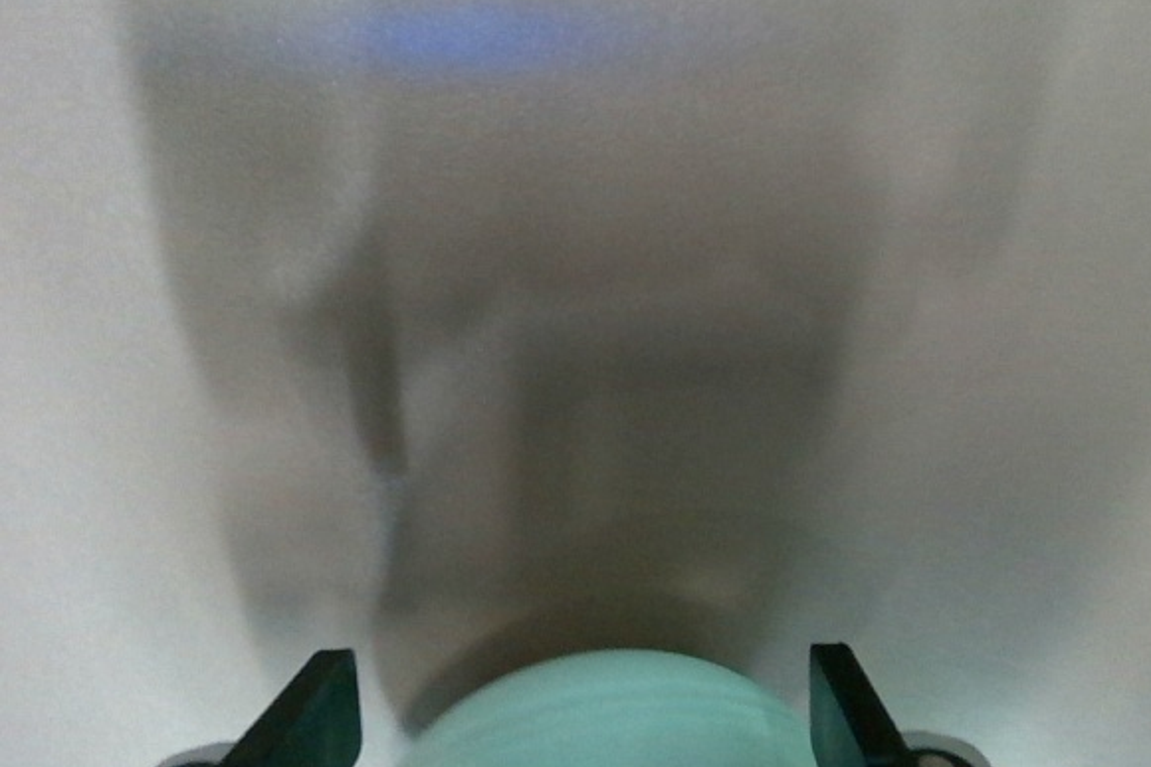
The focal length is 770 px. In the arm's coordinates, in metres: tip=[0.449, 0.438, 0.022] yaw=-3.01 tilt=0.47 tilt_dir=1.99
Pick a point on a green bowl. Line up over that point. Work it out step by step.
Green bowl: pixel (595, 740)
Spot straight below the gripper: (588, 654)
Offset right in the picture ≈ -0.001 m
Offset up in the picture ≈ -0.001 m
Picture right, in the arm's axes = (cos(yaw), sin(yaw)) = (cos(-3.01), sin(-3.01)) = (-0.991, -0.131)
Picture up, in the arm's axes = (-sin(yaw), cos(yaw)) = (0.131, -0.991)
Move = offset right × picture right + offset up × picture up = -0.001 × (-0.991, -0.131) + (-0.001) × (0.131, -0.991) = (0.001, 0.001) m
New position = tip + move = (0.449, 0.438) + (0.001, 0.001) = (0.450, 0.439) m
Distance to move = √(0.001² + 0.001²) = 0.001 m
Already lined up (within 0.02 m)? 0.001 < 0.02, so yes
